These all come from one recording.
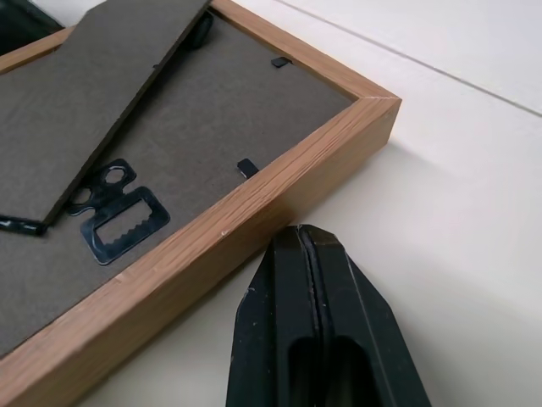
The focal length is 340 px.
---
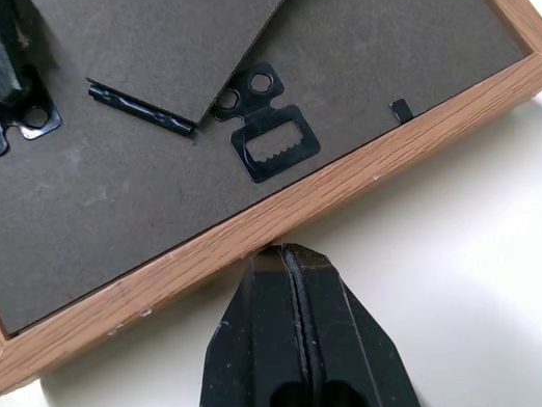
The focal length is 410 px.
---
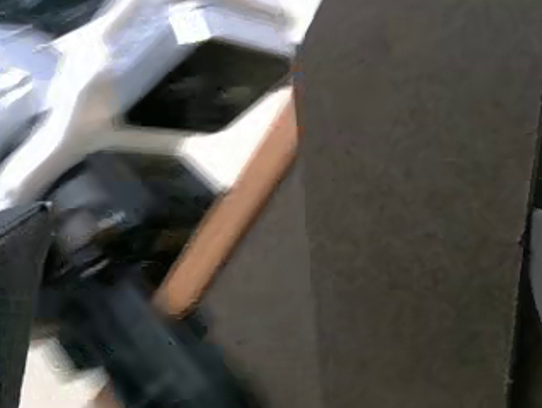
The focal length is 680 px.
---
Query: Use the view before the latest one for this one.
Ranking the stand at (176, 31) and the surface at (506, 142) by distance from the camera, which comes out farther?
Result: The surface at (506, 142).
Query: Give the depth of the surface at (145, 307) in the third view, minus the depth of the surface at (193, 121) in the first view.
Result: 5.9 centimetres.
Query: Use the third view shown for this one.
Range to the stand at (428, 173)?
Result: About 11.0 centimetres.
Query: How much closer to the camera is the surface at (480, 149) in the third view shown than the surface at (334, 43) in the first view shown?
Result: 6.8 centimetres.
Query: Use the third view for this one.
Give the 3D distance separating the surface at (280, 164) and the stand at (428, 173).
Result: About 4.5 centimetres.
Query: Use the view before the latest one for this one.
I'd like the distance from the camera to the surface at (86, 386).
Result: About 9.9 centimetres.
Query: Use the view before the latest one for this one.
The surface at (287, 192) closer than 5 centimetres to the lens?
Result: Nope.
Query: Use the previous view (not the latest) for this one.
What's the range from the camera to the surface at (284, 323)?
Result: About 6.6 centimetres.
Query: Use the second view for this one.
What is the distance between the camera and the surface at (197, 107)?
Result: About 10.0 centimetres.
